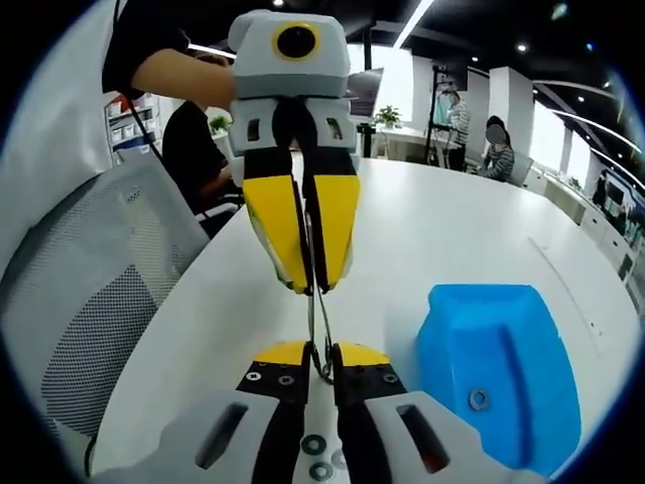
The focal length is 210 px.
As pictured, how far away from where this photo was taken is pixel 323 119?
11.2 cm

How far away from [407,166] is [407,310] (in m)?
0.568

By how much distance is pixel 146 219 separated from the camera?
0.666 feet

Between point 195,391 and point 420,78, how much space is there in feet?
15.952

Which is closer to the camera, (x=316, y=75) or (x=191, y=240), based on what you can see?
(x=316, y=75)

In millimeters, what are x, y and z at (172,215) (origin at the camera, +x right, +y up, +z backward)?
(-201, 42, -232)

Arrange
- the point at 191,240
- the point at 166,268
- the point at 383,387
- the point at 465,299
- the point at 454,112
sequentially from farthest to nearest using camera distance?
1. the point at 454,112
2. the point at 191,240
3. the point at 166,268
4. the point at 465,299
5. the point at 383,387

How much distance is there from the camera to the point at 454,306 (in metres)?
0.133

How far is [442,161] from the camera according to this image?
190.5 cm

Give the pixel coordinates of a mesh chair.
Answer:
[102,323]

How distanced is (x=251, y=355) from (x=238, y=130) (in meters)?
0.155

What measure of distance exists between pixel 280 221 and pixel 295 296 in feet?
0.431

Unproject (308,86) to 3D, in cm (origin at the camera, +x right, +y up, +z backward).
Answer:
(-1.0, 10.7, -11.2)

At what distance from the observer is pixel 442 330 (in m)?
0.107

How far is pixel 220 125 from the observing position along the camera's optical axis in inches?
114.89

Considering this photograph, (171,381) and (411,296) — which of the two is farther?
(411,296)

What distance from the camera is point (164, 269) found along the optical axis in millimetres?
224

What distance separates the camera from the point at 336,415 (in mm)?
107
